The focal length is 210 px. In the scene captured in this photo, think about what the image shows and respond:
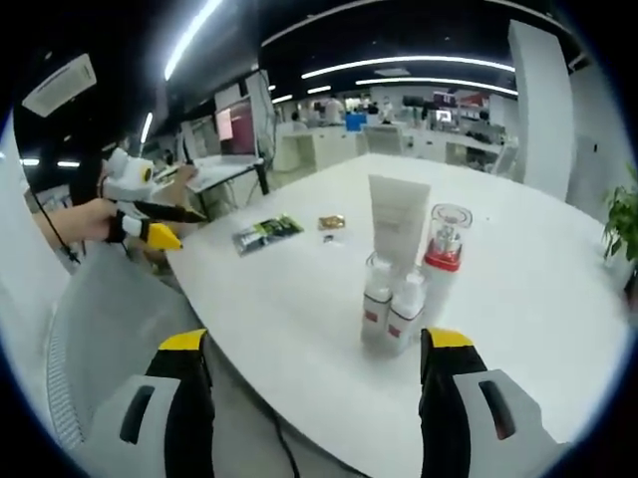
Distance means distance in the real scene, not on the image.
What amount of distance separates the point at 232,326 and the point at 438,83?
18.213 ft

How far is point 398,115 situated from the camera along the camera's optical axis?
169.52 inches

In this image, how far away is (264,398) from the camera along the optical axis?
0.617ft

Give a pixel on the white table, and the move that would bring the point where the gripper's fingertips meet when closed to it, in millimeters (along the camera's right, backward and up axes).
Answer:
(299, 329), offset (-33, -146, -68)

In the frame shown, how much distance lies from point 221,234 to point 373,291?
1.561ft

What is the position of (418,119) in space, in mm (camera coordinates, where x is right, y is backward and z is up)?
(2460, -4030, 2905)

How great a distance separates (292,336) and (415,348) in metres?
0.162

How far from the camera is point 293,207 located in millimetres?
624

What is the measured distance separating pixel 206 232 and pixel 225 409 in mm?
504

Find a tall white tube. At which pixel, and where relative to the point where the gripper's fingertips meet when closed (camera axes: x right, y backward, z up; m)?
(398,218), offset (0.066, -0.058, 0.075)

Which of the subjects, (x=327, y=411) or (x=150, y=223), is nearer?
(x=327, y=411)

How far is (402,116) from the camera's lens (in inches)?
167.49

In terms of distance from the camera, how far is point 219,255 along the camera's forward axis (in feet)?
1.503

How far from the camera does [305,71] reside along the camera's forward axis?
4.013m

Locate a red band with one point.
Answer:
(443, 251)

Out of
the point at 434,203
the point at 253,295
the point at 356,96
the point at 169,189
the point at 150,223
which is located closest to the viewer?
the point at 150,223

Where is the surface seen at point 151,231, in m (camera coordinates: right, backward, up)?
(-0.196, -0.196, 0.010)

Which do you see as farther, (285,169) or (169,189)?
(285,169)

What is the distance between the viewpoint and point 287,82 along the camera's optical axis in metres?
4.142

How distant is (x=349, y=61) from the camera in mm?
3512
